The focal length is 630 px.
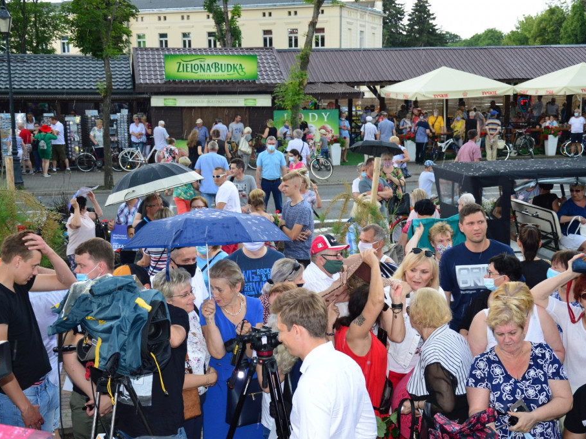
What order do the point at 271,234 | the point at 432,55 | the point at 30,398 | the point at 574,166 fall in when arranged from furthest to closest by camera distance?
the point at 432,55 > the point at 574,166 > the point at 271,234 > the point at 30,398

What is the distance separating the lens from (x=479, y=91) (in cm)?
2302

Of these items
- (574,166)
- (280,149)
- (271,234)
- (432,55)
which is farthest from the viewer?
(432,55)

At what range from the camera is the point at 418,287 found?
560 cm

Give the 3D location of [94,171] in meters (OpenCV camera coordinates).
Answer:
(-7.39, -1.79, 23.52)

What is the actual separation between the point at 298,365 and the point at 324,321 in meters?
1.43

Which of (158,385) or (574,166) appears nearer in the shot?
(158,385)

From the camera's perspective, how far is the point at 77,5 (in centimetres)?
1675

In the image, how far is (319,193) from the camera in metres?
18.4

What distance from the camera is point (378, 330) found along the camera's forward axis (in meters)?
4.99

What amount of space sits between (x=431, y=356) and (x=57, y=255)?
3.03 m

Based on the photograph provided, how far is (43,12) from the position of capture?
46536mm

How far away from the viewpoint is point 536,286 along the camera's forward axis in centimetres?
494

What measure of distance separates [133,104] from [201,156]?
1574 centimetres

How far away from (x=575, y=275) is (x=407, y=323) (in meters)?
1.31

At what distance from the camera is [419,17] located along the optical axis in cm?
6745

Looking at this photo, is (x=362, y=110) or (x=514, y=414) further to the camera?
(x=362, y=110)

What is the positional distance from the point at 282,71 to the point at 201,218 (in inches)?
863

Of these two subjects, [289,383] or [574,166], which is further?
[574,166]

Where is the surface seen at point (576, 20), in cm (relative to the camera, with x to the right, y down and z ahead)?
(2775, -1944, 6157)

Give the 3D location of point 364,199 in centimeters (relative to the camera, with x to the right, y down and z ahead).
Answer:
(106, -30, 931)

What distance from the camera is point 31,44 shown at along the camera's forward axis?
45886mm

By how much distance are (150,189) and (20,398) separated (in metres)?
2.74
